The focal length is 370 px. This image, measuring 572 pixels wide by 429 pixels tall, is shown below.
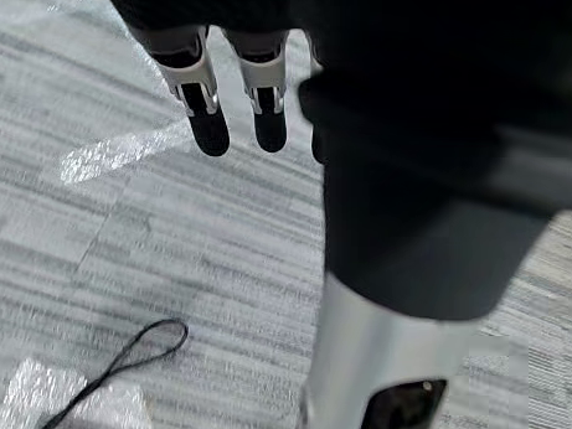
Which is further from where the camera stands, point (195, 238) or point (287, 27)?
point (195, 238)

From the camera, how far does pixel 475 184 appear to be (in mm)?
63

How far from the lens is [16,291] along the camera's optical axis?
24.59 inches

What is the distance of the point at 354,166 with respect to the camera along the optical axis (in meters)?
0.075

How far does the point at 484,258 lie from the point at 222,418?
2.148 ft

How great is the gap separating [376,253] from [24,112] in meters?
0.884

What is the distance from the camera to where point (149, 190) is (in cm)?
75.5

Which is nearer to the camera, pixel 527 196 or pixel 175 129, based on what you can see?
pixel 527 196

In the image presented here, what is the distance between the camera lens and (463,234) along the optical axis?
6.9cm

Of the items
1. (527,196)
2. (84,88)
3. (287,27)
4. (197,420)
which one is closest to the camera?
(527,196)

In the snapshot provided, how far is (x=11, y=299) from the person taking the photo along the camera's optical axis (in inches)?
24.37

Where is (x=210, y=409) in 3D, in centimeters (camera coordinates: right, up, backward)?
(-12.6, -32.6, -61.9)

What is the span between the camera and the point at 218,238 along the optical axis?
2.458 ft

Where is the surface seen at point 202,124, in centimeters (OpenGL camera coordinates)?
(-4.2, 4.6, -19.5)

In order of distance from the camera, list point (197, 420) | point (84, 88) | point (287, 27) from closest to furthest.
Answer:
point (287, 27), point (197, 420), point (84, 88)

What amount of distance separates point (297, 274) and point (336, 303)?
26.61 inches

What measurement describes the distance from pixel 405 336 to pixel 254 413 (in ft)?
2.090

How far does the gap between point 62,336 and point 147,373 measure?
14.6 cm

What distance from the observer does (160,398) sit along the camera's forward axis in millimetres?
610

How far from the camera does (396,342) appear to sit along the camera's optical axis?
0.084m

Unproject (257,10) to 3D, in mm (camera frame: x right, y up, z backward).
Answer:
(-6, 46, -87)

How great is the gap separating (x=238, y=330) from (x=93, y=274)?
271 mm

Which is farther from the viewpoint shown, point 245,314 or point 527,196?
point 245,314
